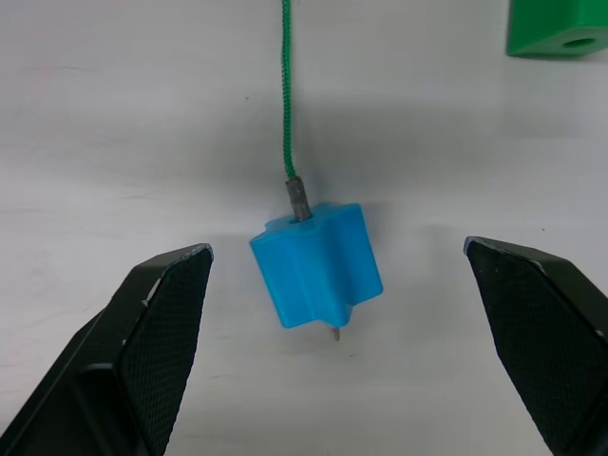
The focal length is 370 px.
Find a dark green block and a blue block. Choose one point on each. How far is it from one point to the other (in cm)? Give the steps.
Dark green block: at (545, 28), depth ≈ 10.6 cm
Blue block: at (317, 263), depth ≈ 9.9 cm
Gap across the image ≈ 9.5 cm
Depth gap = 10.6 - 9.9 = 0.7 cm
Distance = √(gap across the image² + depth gap²) = √(9.5² + 0.7²) = 9.5 cm
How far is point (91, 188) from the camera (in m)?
0.11
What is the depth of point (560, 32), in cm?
10.2
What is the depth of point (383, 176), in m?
0.12
